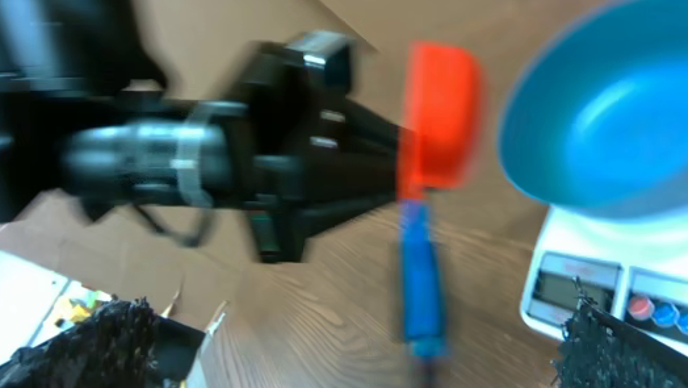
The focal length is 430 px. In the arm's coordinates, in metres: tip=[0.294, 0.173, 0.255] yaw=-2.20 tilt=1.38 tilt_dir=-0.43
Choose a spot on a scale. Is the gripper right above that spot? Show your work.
Scale: pixel (679, 271)
Going straight down, the gripper lands: below the image
Gap right in the image ≈ 0.036 m
Gap up in the image ≈ 0.113 m
Image right, in the arm's axes = (cos(yaw), sin(yaw)) = (cos(-2.20), sin(-2.20)) = (-0.589, -0.808)
Image up, in the arm's axes = (-sin(yaw), cos(yaw)) = (0.808, -0.589)
Move = gap right × image right + gap up × image up = 0.036 × (-0.589, -0.808) + 0.113 × (0.808, -0.589) = (0.070, -0.096) m
Goal = tip + move = (0.294, 0.173) + (0.070, -0.096) = (0.364, 0.077) m
Distance to move = √(0.070² + (-0.096)²) = 0.119 m
Lined up (within 0.02 m)? 0.119 ≥ 0.02, so no
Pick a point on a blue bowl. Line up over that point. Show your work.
Blue bowl: pixel (636, 91)
Going straight down, the gripper lands: below the image
Gap right in the image ≈ 0.086 m
Gap up in the image ≈ 0.246 m
Image right, in the arm's axes = (cos(yaw), sin(yaw)) = (cos(-2.20), sin(-2.20)) = (-0.589, -0.808)
Image up, in the arm's axes = (-sin(yaw), cos(yaw)) = (0.808, -0.589)
Move = gap right × image right + gap up × image up = 0.086 × (-0.589, -0.808) + 0.246 × (0.808, -0.589) = (0.148, -0.214) m
Goal = tip + move = (0.294, 0.173) + (0.148, -0.214) = (0.442, -0.041) m
Distance to move = √(0.148² + (-0.214)²) = 0.260 m
Lined up before moving (within 0.02 m)? 0.260 ≥ 0.02, so no
